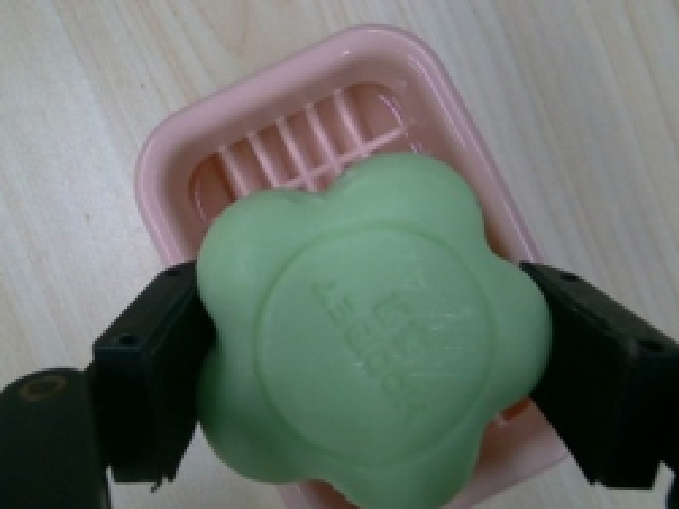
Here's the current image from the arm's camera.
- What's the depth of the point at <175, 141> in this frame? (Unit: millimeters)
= 112
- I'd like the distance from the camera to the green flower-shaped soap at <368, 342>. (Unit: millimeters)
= 68
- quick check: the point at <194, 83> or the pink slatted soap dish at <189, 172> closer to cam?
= pink slatted soap dish at <189, 172>
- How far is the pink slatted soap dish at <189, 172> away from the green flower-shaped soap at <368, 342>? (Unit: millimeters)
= 76
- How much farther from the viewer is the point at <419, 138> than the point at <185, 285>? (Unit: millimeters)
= 41
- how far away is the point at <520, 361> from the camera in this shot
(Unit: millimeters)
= 74
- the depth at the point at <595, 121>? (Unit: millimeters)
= 149
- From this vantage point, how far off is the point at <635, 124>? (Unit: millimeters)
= 150
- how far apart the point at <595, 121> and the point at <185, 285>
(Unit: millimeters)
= 137
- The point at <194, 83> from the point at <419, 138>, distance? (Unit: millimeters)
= 74
